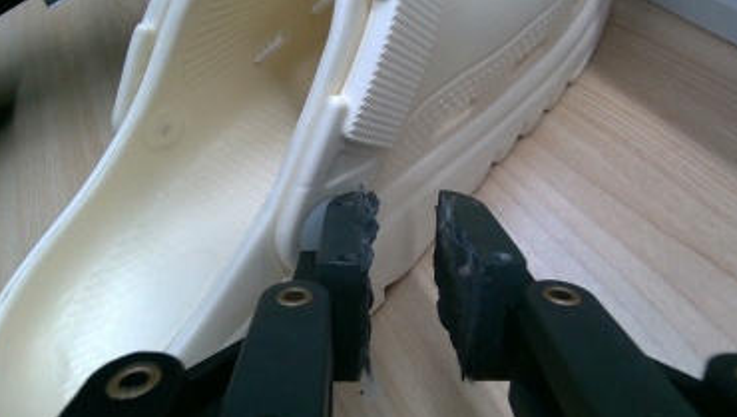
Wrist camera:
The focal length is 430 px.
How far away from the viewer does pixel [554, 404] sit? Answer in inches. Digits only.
2.4

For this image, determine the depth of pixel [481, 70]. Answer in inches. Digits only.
4.3

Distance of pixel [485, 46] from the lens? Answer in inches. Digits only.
4.0

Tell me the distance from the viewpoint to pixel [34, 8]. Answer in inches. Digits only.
13.3

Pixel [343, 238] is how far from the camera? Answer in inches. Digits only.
3.1

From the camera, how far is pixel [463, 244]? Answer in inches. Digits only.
3.2

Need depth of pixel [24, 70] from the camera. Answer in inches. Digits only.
11.6

